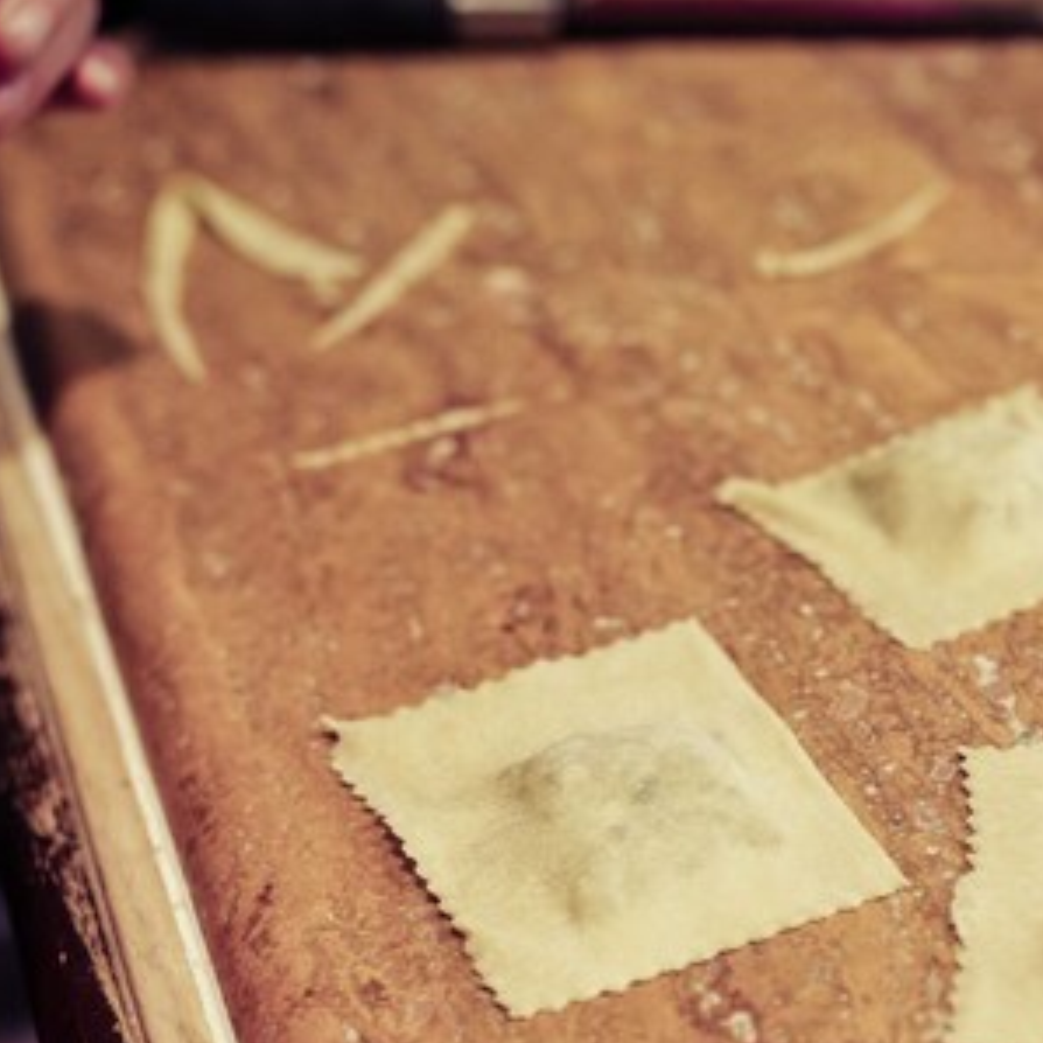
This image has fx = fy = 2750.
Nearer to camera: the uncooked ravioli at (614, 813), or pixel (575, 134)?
uncooked ravioli at (614, 813)
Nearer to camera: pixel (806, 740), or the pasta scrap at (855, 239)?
pixel (806, 740)
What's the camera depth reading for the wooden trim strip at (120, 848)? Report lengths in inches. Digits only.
17.0
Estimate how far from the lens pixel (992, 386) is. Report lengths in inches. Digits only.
19.3
